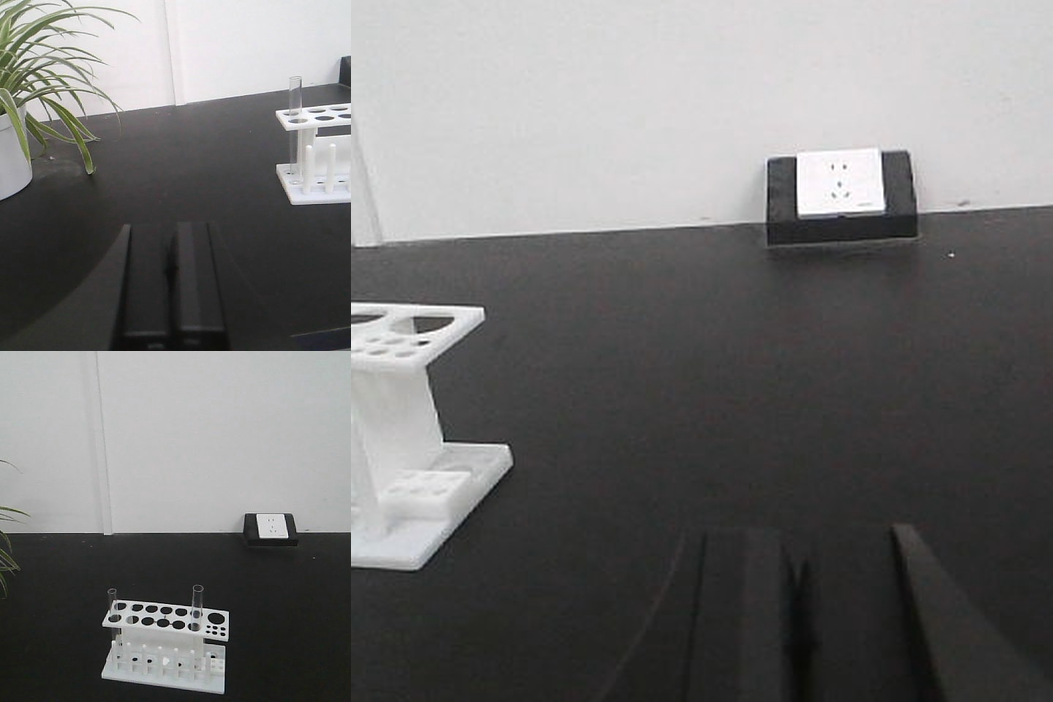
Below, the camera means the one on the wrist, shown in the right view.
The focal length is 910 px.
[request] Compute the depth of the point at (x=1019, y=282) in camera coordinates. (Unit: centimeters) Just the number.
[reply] 69.2
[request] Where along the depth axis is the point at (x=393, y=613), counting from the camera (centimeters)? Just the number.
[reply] 39.9
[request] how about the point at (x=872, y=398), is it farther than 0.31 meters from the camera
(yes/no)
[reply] Yes.
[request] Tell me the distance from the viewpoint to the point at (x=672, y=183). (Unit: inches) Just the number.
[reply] 37.9
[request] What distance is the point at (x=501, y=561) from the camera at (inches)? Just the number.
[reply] 16.8
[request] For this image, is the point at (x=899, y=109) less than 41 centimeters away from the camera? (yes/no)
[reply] No.
